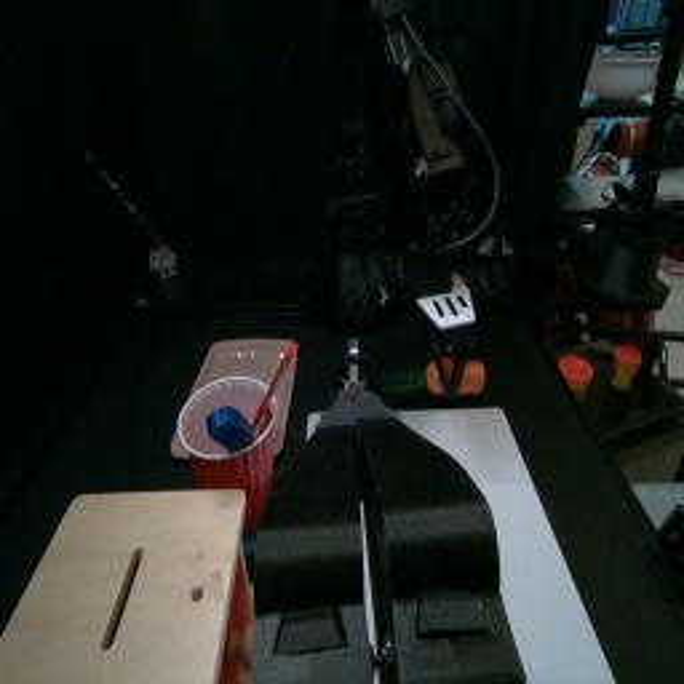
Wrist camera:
- Estimate, in the real 3D scene, the distance from pixel (x=557, y=153) to the carrot at pixel (x=471, y=378).
[A] 0.783 m [B] 0.191 m [C] 0.490 m [D] 0.306 m
- C
- The carrot at pixel (x=471, y=378) is less than 0.99 m from camera, true?
[A] Yes [B] No
- A
- Ranking pixel (x=404, y=22) and pixel (x=327, y=292) by distance from the camera, which comes out farther?
[A] pixel (x=404, y=22) [B] pixel (x=327, y=292)
- B
- Depth to pixel (x=450, y=239), please.
[A] 0.251 m [B] 1.532 m [C] 0.838 m [D] 0.458 m
- D
